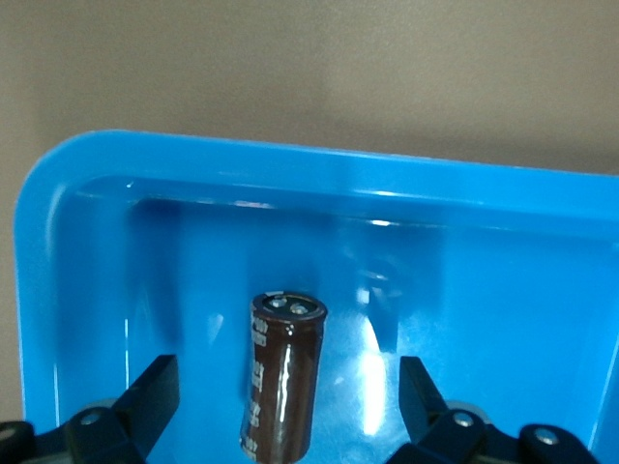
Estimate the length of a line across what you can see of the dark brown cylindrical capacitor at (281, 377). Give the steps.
Actual size ≈ 2.5 cm
Endpoints: (251, 375), (315, 381)
Size in pixels = sqrt((315 - 251)^2 + (381 - 375)^2) = 64 px
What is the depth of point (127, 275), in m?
0.16
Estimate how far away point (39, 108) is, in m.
0.15
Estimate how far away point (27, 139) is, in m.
0.15
